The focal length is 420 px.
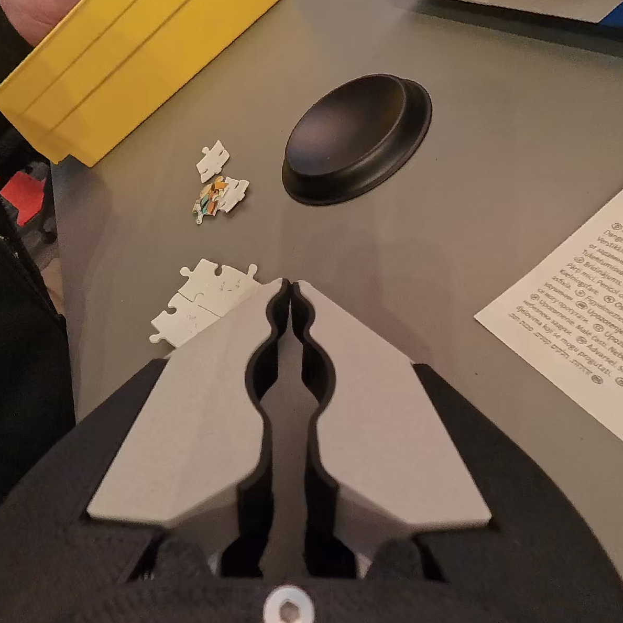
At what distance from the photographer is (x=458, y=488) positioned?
0.069 meters

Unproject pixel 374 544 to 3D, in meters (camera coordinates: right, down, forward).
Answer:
(0.010, 0.038, 0.069)

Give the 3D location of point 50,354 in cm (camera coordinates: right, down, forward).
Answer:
(-17.6, 2.9, 27.3)

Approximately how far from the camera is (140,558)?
0.056 metres

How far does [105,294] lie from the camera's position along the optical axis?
0.306 m

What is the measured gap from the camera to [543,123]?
18.9 centimetres

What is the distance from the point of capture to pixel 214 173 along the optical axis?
12.10 inches

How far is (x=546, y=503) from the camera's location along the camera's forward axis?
0.068 metres

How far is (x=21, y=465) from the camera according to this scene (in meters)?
0.216

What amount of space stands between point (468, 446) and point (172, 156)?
1.171 feet

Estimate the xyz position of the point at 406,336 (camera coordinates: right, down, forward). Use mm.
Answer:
(37, 11, 172)

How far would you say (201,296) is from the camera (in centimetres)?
23.7

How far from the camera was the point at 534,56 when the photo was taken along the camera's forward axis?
0.691 feet

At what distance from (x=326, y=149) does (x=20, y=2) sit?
406 millimetres
